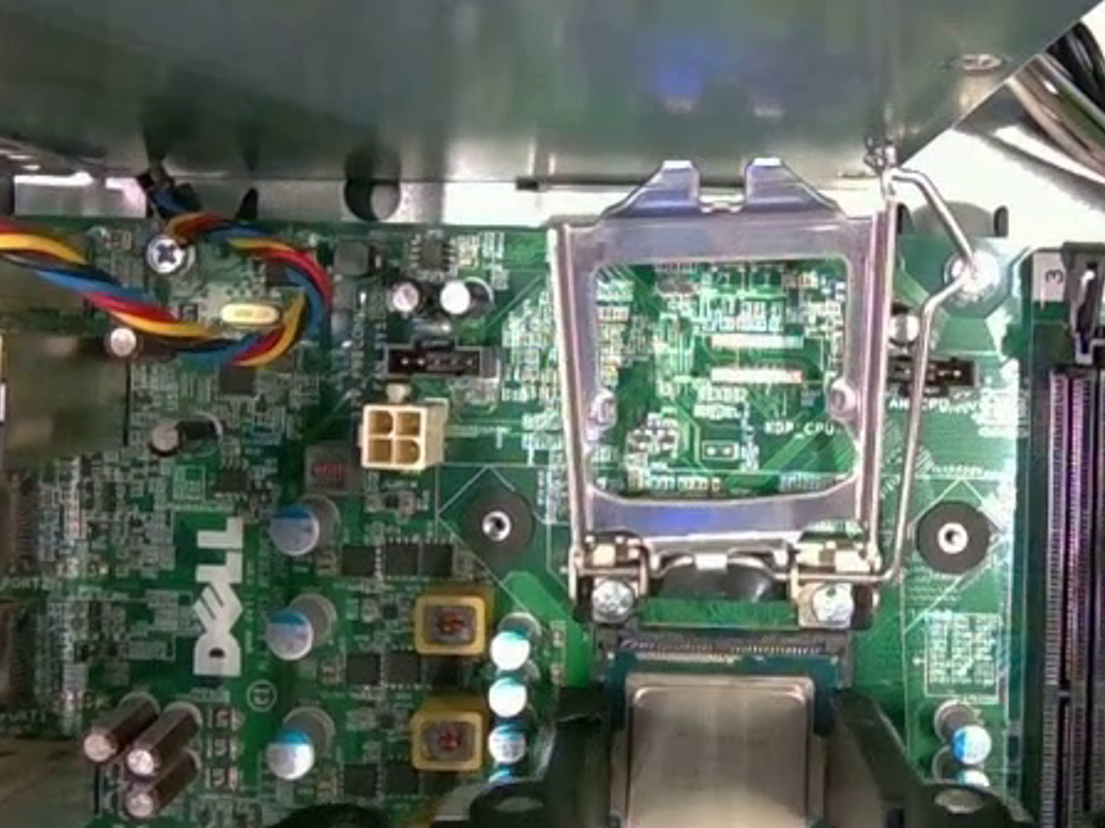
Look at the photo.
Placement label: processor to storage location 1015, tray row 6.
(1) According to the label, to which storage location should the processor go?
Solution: The processor should go to storage location 1015.
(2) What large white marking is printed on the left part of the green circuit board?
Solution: The word "DELL"
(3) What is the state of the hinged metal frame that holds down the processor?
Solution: Open, swung back
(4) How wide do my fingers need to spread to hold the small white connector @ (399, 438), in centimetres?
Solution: 1.3
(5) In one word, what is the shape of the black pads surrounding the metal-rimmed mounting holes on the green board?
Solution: Round
